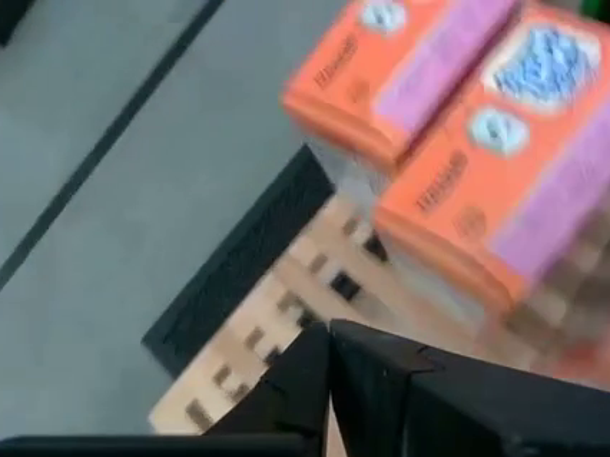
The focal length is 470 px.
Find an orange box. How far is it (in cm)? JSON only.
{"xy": [579, 88], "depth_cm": 10.8}
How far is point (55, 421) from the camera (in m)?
1.543
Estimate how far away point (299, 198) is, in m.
0.762
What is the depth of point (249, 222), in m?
0.782
